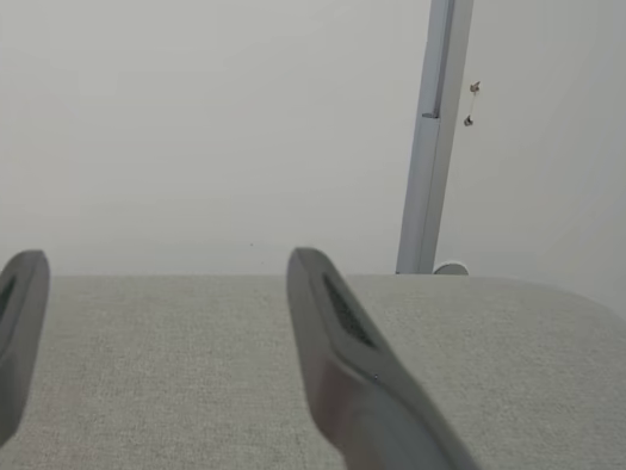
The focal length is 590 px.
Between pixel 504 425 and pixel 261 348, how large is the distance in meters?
0.143

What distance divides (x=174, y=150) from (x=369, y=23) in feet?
0.767

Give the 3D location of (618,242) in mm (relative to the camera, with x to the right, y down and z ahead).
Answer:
(360, 5, 842)

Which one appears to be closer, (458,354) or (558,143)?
(458,354)

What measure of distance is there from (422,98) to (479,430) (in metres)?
0.431

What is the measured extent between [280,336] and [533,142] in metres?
0.463

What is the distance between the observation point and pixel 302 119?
633 millimetres

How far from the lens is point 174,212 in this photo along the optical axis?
645 millimetres

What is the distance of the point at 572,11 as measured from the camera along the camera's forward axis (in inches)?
27.71

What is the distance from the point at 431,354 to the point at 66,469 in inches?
9.72

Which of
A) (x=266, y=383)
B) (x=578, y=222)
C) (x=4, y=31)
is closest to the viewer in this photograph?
(x=266, y=383)

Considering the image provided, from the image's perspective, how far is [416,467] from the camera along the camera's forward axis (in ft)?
0.245

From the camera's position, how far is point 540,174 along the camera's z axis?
781 millimetres

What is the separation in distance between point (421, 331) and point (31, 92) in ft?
1.384

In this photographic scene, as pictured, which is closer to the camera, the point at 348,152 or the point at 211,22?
the point at 211,22

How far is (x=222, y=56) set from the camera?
58.5 centimetres

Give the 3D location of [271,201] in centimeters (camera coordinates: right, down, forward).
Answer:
(-4.6, -3.6, 66.5)

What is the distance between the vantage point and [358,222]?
69.8 cm

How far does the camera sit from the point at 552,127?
759 mm

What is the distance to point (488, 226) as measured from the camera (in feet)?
2.616

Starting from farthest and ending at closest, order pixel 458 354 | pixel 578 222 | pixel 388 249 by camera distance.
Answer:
pixel 578 222, pixel 388 249, pixel 458 354

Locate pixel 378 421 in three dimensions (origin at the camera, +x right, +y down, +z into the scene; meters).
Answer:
(0.007, 0.023, 0.081)
